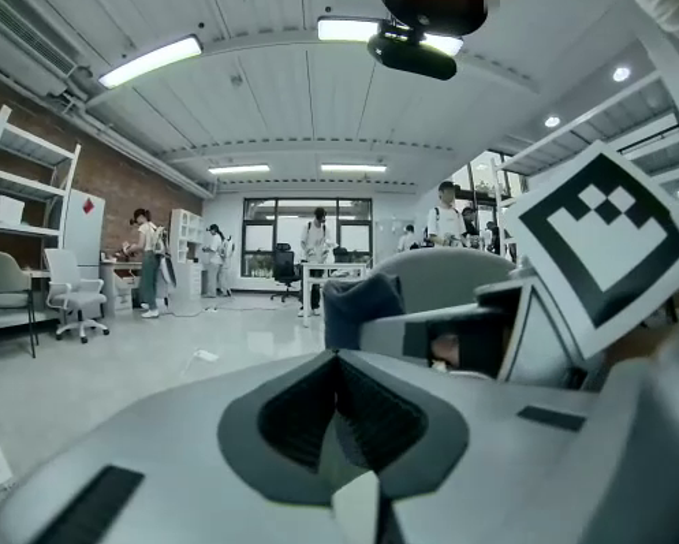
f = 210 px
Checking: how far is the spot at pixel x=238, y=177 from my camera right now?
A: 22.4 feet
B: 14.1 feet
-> B
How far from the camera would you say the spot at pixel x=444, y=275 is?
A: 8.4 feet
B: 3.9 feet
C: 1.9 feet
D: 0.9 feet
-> D
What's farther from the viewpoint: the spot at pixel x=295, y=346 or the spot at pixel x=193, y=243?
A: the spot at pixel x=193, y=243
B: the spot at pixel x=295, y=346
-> A
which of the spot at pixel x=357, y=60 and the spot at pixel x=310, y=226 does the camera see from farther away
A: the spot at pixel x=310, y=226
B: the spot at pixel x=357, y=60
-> A
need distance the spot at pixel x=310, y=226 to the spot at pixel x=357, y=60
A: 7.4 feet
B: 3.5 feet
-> A
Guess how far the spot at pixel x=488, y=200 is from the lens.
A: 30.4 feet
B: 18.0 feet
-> B
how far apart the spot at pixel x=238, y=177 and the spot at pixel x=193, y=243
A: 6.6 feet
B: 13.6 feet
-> A
